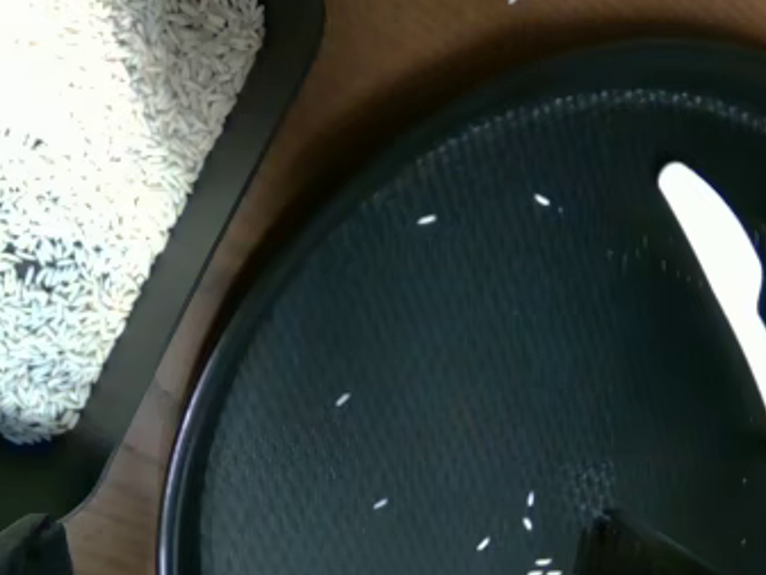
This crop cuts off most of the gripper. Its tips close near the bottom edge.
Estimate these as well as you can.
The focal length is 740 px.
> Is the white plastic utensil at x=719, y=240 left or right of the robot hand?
right
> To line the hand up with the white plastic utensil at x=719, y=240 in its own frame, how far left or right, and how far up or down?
15.5 cm to the right / 3.9 cm down
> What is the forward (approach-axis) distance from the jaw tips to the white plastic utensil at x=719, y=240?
20.0 cm
